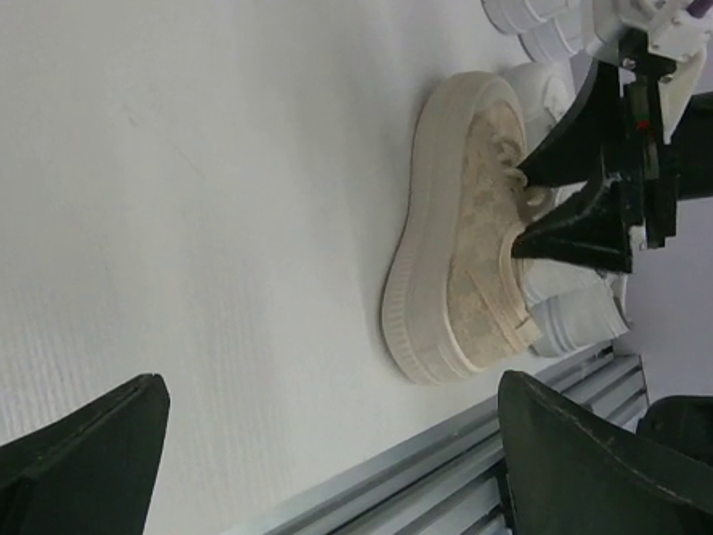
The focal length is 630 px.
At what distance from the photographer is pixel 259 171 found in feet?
1.122

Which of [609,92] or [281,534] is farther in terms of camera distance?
[609,92]

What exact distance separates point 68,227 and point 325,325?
158mm

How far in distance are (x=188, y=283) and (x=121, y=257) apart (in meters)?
0.036

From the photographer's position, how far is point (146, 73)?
295 mm

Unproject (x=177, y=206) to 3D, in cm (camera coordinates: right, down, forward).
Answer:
(-8.5, -2.9, 29.6)

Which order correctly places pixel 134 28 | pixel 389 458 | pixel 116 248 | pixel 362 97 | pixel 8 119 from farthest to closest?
pixel 362 97 > pixel 389 458 > pixel 134 28 > pixel 116 248 > pixel 8 119

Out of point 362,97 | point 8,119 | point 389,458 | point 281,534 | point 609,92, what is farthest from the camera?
point 362,97

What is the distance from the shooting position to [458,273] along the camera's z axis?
1.232ft

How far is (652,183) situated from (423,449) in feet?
0.716

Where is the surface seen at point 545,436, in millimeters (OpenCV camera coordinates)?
(34, 31, 114)

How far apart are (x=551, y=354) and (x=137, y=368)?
0.399 meters

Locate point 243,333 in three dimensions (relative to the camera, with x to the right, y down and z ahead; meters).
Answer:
(-0.058, 0.034, 0.316)

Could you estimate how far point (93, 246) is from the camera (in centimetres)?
26.0

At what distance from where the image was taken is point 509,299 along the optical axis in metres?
0.368

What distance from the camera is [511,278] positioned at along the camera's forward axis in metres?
0.382

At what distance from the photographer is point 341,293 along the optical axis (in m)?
0.379

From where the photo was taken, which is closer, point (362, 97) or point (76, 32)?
point (76, 32)

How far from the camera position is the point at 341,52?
41.6 centimetres

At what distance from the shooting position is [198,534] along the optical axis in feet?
0.903

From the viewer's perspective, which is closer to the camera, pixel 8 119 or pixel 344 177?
pixel 8 119

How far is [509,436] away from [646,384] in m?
0.764
